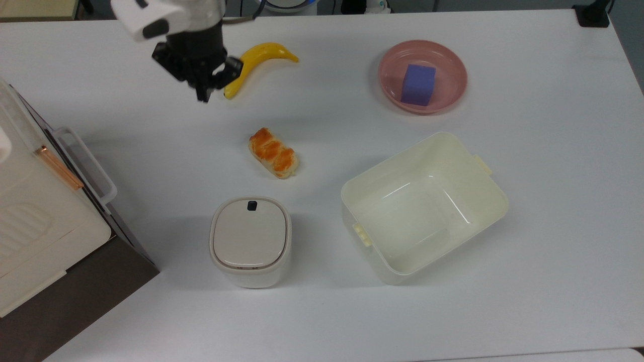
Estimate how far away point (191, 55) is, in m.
0.582
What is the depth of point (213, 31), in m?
0.563
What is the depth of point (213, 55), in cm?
61.4
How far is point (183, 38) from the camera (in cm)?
55.8
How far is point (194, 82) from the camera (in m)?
0.670
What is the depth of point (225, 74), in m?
0.649
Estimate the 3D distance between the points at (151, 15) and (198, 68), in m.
0.137
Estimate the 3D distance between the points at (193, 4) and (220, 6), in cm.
4.1
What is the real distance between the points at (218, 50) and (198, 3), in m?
0.098
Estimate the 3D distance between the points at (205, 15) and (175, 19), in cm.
3.4
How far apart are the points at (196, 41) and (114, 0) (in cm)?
9.9
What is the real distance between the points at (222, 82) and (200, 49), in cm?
8.8
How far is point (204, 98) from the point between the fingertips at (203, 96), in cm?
1.6
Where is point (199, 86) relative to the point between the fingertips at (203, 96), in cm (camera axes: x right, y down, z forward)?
0.2, -1.0, -3.1
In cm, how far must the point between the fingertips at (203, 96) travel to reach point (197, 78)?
4.6
